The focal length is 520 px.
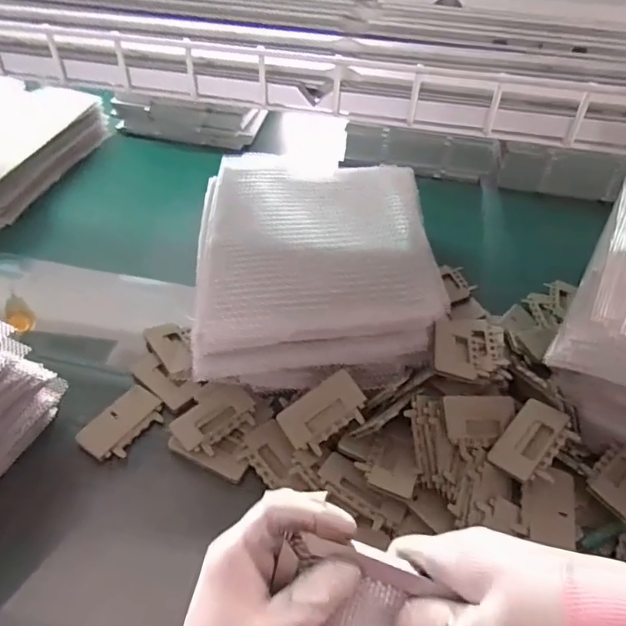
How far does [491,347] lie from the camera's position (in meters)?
0.57

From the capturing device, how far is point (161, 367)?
2.012 feet

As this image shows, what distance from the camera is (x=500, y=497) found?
0.48 metres

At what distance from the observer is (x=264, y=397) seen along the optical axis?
1.917 ft

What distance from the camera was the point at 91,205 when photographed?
41.82 inches

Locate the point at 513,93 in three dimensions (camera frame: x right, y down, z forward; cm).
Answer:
(11.6, -12.7, 30.2)

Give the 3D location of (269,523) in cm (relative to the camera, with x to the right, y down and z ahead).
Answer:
(-2.3, 11.0, 27.3)

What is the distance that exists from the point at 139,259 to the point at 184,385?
660mm

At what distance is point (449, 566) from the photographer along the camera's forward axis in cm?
26.6

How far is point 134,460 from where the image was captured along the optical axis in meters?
0.55

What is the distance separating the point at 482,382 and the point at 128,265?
88.6 cm

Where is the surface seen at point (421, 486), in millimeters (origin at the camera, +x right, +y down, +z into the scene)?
(101, 162, 488)

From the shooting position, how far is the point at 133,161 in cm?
106.0

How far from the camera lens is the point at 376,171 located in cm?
73.9

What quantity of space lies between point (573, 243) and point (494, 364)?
0.35 m

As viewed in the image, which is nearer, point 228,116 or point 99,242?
point 228,116

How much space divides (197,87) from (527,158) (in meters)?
0.74

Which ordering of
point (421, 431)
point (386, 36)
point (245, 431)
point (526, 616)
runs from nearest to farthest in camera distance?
point (526, 616)
point (386, 36)
point (421, 431)
point (245, 431)

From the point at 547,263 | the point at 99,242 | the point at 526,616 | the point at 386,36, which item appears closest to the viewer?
the point at 526,616

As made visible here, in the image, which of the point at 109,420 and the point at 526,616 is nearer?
the point at 526,616

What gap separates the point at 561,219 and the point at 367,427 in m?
0.55

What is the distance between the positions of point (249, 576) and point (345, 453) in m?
0.25

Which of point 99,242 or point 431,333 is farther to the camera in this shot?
point 99,242
